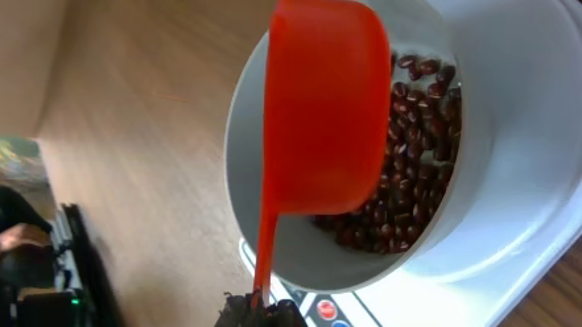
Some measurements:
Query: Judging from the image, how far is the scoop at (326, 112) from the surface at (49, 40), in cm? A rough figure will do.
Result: 93
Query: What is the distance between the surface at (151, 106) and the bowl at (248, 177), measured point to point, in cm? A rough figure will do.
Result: 31
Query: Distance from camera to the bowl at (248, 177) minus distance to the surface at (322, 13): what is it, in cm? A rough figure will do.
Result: 11
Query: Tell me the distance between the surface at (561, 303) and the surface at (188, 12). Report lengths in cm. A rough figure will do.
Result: 40
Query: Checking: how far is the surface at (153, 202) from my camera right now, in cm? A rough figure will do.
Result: 45
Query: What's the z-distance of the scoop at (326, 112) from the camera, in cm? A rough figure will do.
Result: 10
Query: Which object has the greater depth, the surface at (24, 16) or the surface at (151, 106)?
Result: surface at (24, 16)
